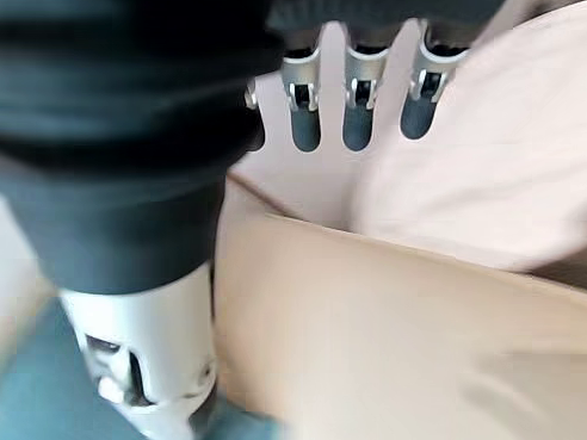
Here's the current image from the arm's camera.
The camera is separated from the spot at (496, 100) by 28.4 in.
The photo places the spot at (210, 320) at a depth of 3.1 in.
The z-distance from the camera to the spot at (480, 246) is 22.5 in.
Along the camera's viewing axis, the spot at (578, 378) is 8.2 in out.
